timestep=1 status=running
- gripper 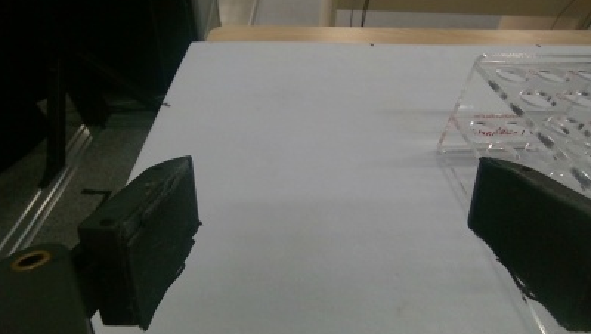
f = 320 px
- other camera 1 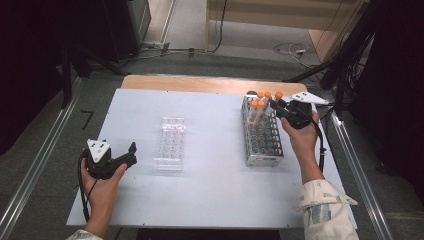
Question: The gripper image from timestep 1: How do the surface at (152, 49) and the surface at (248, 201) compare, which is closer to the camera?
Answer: surface at (248, 201)

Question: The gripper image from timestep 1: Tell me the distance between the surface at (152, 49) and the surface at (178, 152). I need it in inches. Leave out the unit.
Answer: 47.9

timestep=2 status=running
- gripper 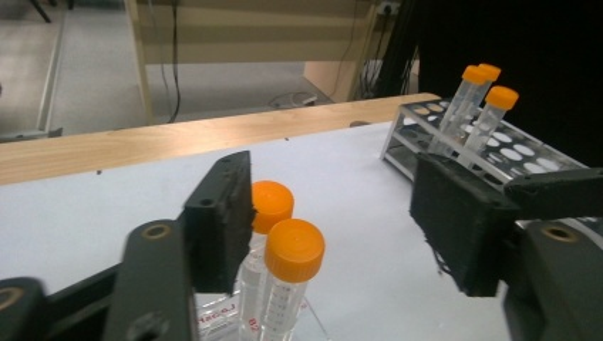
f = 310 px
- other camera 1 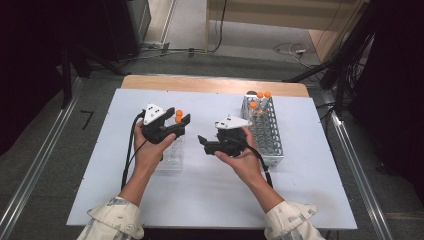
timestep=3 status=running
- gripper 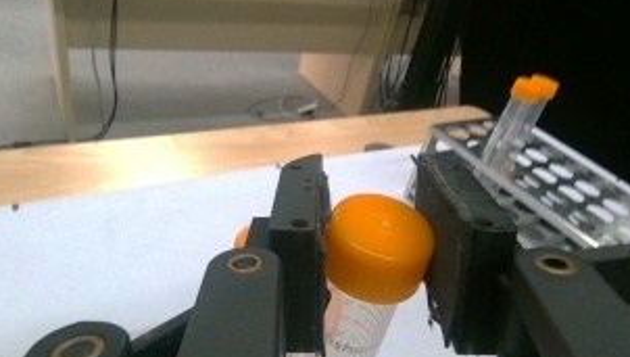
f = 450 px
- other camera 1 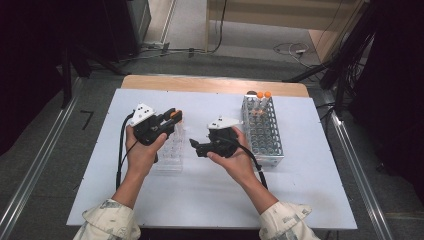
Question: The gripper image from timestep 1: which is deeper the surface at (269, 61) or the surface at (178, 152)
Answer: surface at (269, 61)

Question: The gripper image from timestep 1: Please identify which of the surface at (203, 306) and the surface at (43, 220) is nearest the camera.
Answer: surface at (203, 306)

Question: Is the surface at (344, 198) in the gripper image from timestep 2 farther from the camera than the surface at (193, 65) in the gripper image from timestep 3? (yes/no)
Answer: no

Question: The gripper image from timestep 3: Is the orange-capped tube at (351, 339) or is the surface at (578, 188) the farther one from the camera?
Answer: surface at (578, 188)

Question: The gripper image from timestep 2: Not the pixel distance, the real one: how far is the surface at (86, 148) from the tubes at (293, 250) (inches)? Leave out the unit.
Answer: 13.4

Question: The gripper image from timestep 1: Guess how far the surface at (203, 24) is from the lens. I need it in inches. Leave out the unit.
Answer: 54.5

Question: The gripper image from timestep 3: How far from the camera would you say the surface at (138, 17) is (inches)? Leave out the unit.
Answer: 53.8

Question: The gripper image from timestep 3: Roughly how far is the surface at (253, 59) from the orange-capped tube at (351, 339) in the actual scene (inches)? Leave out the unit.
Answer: 100.0

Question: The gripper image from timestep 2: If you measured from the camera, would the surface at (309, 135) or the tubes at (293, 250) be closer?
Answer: tubes at (293, 250)

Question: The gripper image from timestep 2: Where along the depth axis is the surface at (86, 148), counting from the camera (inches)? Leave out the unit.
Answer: 13.4

